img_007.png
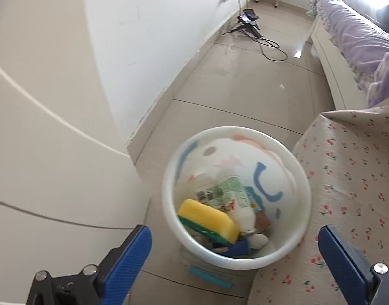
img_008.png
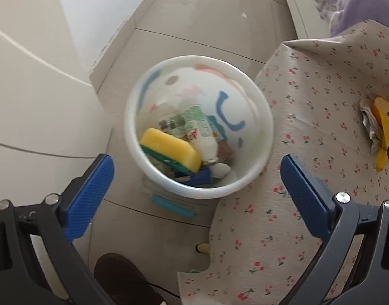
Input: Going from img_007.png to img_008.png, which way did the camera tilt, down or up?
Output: down
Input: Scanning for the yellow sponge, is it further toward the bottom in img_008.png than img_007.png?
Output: no
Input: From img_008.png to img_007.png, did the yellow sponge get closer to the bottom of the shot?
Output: yes
